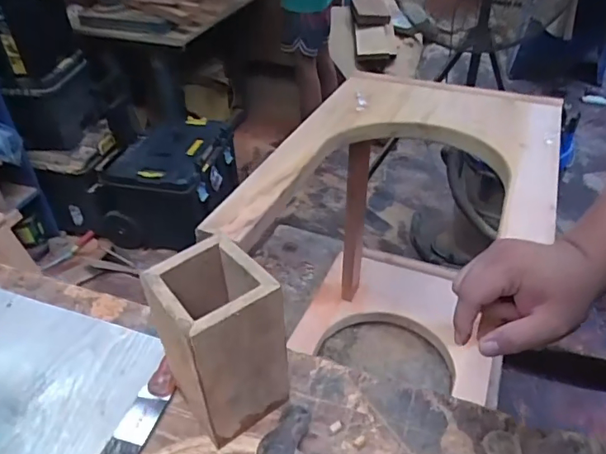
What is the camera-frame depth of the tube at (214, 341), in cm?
48.0
